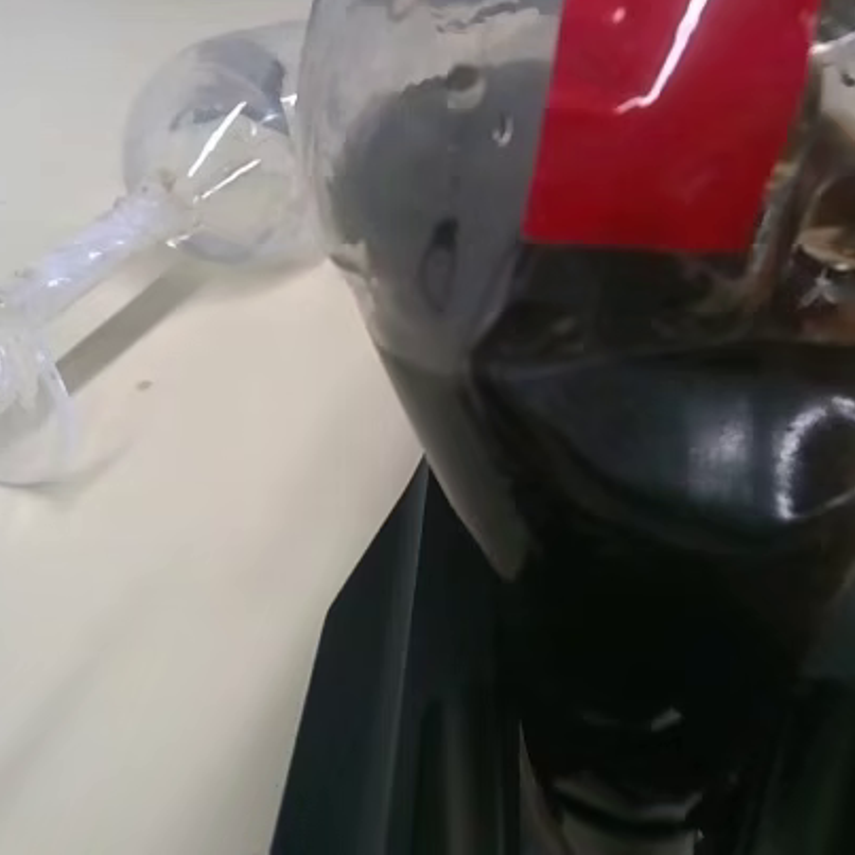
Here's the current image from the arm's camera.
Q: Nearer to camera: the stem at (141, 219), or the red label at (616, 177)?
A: The red label.
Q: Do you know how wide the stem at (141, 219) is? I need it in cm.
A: 1.2 centimeters.
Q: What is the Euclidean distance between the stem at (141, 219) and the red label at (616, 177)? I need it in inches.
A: 7.2 inches.
